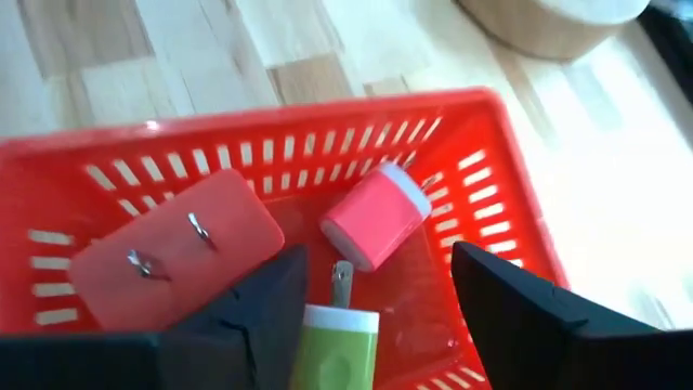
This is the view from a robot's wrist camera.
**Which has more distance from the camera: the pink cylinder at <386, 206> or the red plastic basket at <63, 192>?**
the pink cylinder

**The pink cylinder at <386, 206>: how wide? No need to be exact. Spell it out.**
three centimetres

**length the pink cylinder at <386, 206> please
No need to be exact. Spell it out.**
four centimetres

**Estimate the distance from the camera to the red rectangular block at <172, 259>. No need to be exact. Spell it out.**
nine centimetres

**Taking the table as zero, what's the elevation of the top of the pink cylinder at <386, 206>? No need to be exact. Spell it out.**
three centimetres

